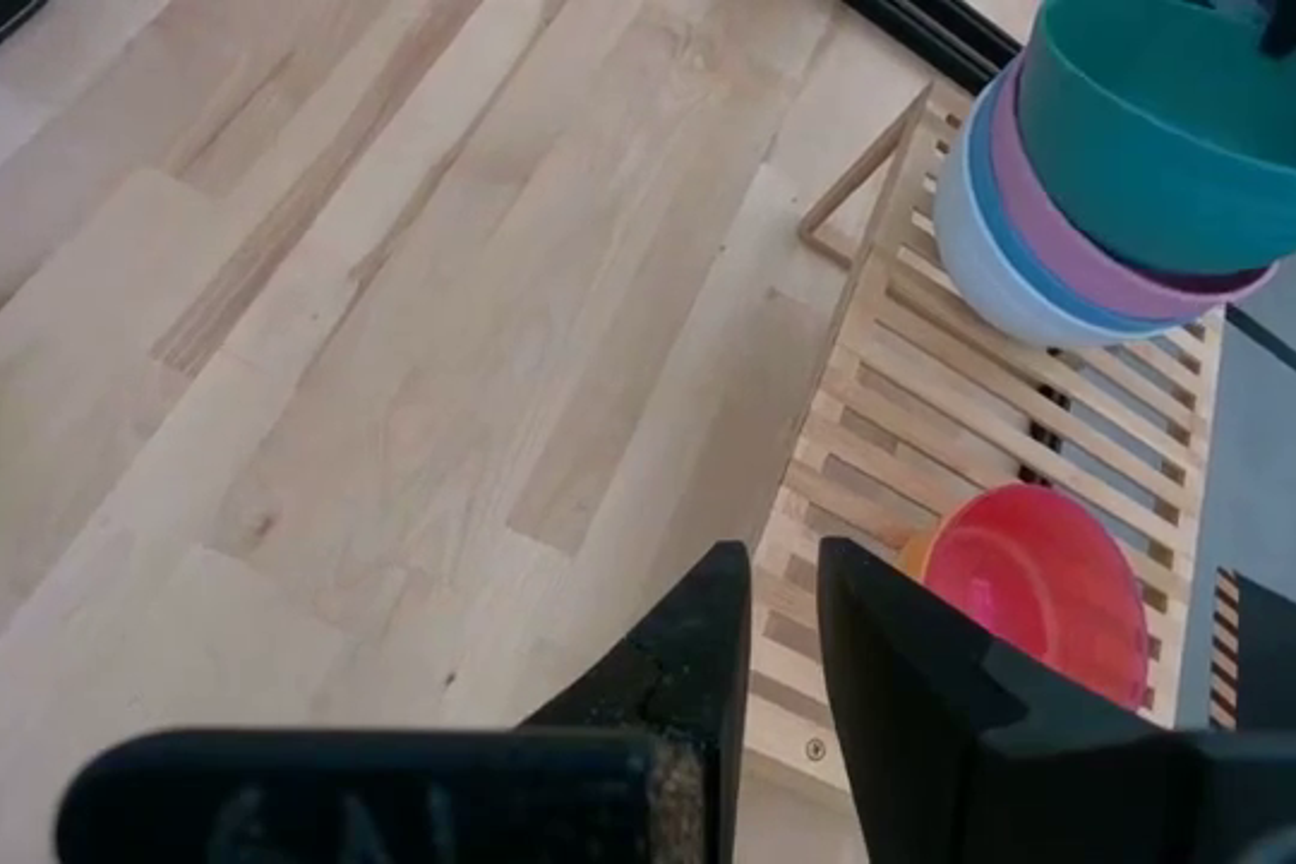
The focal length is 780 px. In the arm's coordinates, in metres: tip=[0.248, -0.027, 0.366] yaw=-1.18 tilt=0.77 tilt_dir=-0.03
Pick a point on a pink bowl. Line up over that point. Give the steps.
Pink bowl: at (1150, 296)
Going straight down, the gripper lands at: (476, 665)
Offset right in the picture ≈ 0.230 m
Offset up in the picture ≈ 0.142 m
Picture right, in the arm's axes = (cos(yaw), sin(yaw)) = (cos(-1.18), sin(-1.18)) = (0.381, -0.925)
Picture up, in the arm's axes = (-sin(yaw), cos(yaw)) = (0.925, 0.381)
Move = offset right × picture right + offset up × picture up = 0.230 × (0.381, -0.925) + 0.142 × (0.925, 0.381) = (0.219, -0.159) m
Target = tip + move = (0.248, -0.027) + (0.219, -0.159) = (0.467, -0.186) m
Distance to move = √(0.219² + (-0.159)²) = 0.271 m
Lined up before moving (within 0.02 m)? 0.271 ≥ 0.02, so no
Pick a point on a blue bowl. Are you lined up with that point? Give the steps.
Blue bowl: at (1050, 286)
Going straight down, the gripper lands at: (476, 665)
Offset right in the picture ≈ 0.207 m
Offset up in the picture ≈ 0.158 m
Picture right, in the arm's axes = (cos(yaw), sin(yaw)) = (cos(-1.18), sin(-1.18)) = (0.381, -0.925)
Picture up, in the arm's axes = (-sin(yaw), cos(yaw)) = (0.925, 0.381)
Move = offset right × picture right + offset up × picture up = 0.207 × (0.381, -0.925) + 0.158 × (0.925, 0.381) = (0.225, -0.131) m
Target = tip + move = (0.248, -0.027) + (0.225, -0.131) = (0.473, -0.158) m
Distance to move = √(0.225² + (-0.131)²) = 0.260 m
Lined up (within 0.02 m)? 0.260 ≥ 0.02, so no
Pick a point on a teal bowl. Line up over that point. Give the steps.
Teal bowl: at (1206, 202)
Going straight down, the gripper lands at: (476, 665)
Offset right in the picture ≈ 0.209 m
Offset up in the picture ≈ 0.155 m
Picture right, in the arm's axes = (cos(yaw), sin(yaw)) = (cos(-1.18), sin(-1.18)) = (0.381, -0.925)
Picture up, in the arm's axes = (-sin(yaw), cos(yaw)) = (0.925, 0.381)
Move = offset right × picture right + offset up × picture up = 0.209 × (0.381, -0.925) + 0.155 × (0.925, 0.381) = (0.223, -0.134) m
Target = tip + move = (0.248, -0.027) + (0.223, -0.134) = (0.471, -0.161) m
Distance to move = √(0.223² + (-0.134)²) = 0.260 m
Lined up before moving (within 0.02 m)? 0.260 ≥ 0.02, so no
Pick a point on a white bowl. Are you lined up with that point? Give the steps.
White bowl: at (997, 289)
Going straight down, the gripper lands at: (476, 665)
Offset right in the picture ≈ 0.199 m
Offset up in the picture ≈ 0.168 m
Picture right, in the arm's axes = (cos(yaw), sin(yaw)) = (cos(-1.18), sin(-1.18)) = (0.381, -0.925)
Picture up, in the arm's axes = (-sin(yaw), cos(yaw)) = (0.925, 0.381)
Move = offset right × picture right + offset up × picture up = 0.199 × (0.381, -0.925) + 0.168 × (0.925, 0.381) = (0.231, -0.120) m
Target = tip + move = (0.248, -0.027) + (0.231, -0.120) = (0.479, -0.147) m
Distance to move = √(0.231² + (-0.120)²) = 0.260 m
Lined up (within 0.02 m)? 0.260 ≥ 0.02, so no
